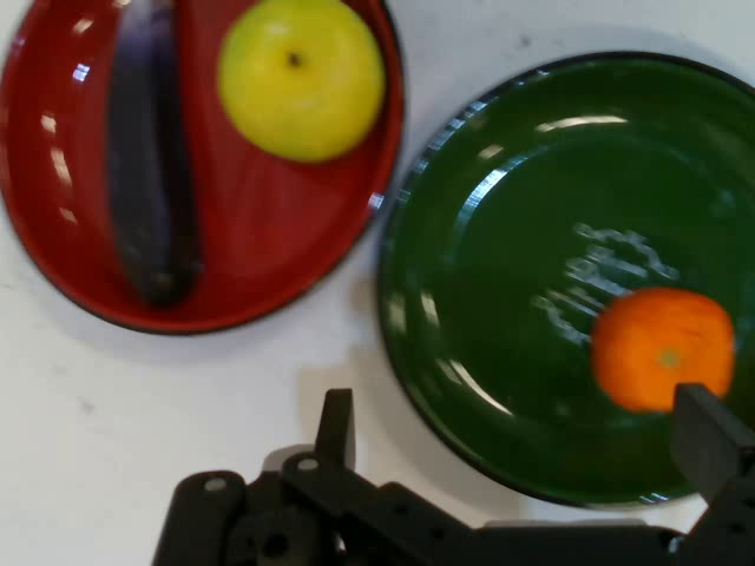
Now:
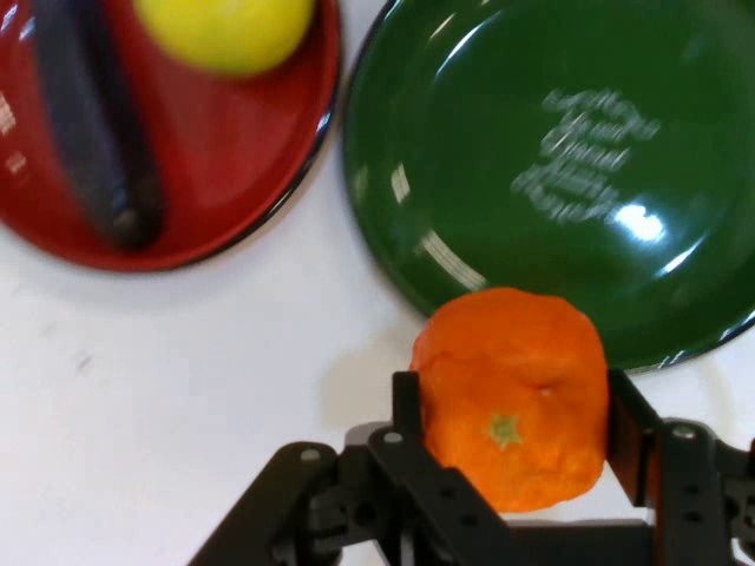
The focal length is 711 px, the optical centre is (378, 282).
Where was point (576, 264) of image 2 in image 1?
[582, 390]
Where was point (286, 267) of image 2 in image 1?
[302, 349]
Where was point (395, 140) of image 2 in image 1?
[425, 248]
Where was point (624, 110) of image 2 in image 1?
[648, 250]
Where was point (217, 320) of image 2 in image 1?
[228, 391]
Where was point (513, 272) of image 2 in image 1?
[521, 389]
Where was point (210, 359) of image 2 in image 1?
[216, 428]
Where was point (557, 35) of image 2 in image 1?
[589, 175]
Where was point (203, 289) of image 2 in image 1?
[219, 359]
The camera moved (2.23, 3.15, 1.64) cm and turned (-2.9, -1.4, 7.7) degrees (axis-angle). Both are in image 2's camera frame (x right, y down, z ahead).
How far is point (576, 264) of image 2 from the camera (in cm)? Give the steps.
In image 1: (582, 390)
Lens distortion: small
Corrected for the turn = (582, 390) rotated by (2.9, 1.4, -7.7) degrees = (610, 325)
Shift in y = 325 - 264 = 61 px
Pixels from centre = 325 - 282 = 43 px
Depth = (focal length * move down - pixels from centre * move ahead) / shift = (711 * 3.15 - 43 * 1.64) / 61 = (2239.65 - 70.52) / 61 = 2169.13 / 61 = 35.6 cm
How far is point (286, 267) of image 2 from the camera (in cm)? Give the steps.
In image 1: (302, 349)
Lens distortion: small
Corrected for the turn = (302, 349) rotated by (2.9, 1.4, -7.7) degrees = (327, 321)
Shift in y = 321 - 267 = 54 px
Pixels from centre = 321 - 282 = 39 px
Depth = (focal length * move down - pixels from centre * move ahead) / shift = (711 * 3.15 - 39 * 1.64) / 54 = (2239.65 - 63.96) / 54 = 2175.69 / 54 = 40.3 cm
